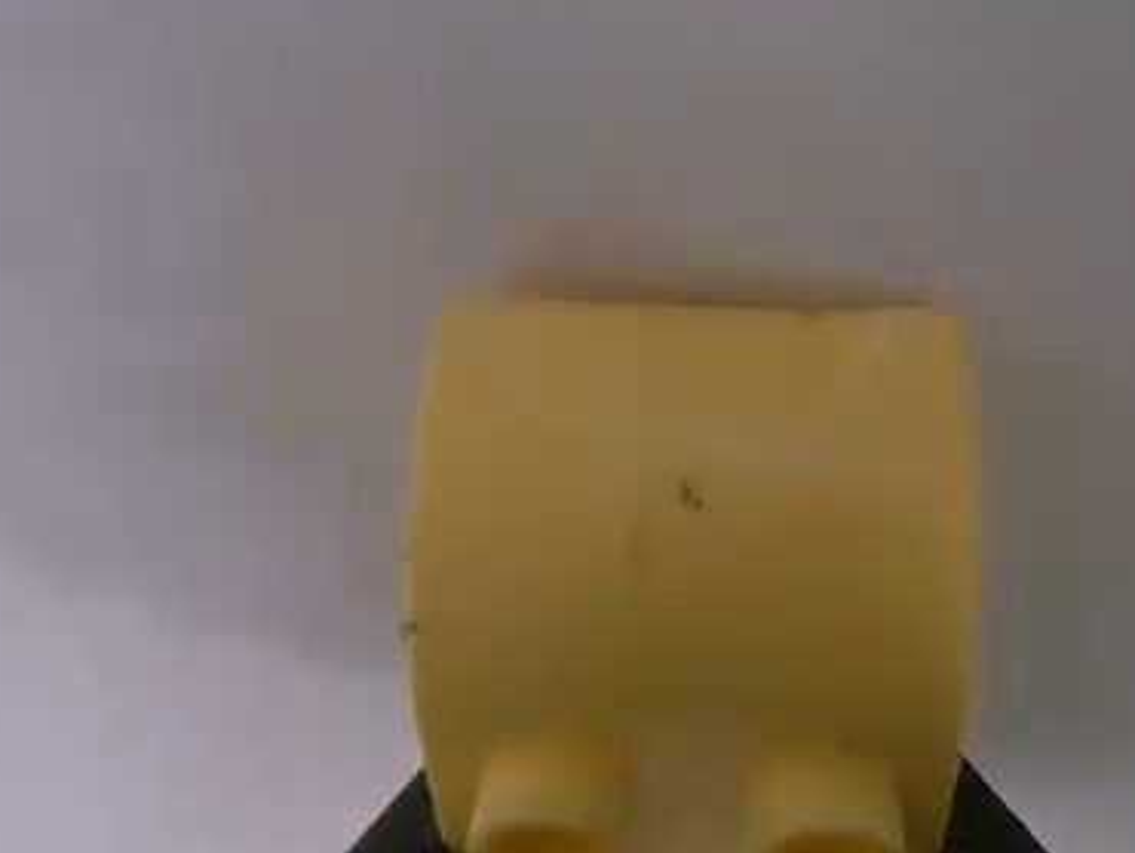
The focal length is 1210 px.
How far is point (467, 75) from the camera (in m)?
0.071
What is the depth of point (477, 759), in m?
0.071
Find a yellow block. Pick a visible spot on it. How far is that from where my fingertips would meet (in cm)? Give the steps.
Where the fingertips would meet: pixel (699, 820), depth: about 9.5 cm
Yellow block: pixel (697, 581), depth: about 6.9 cm
Forward = object depth - fingertip depth = 6.9 - 9.5 = -2.6 cm
Right of the fingertips: about 0.0 cm
Down from the fingertips: about -2.3 cm
Distance = sqrt(forward^2 + right^2 + down^2) = sqrt((-2.6)^2 + 0.0^2 + (-2.3)^2) = 3.5 cm
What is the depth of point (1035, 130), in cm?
6.6
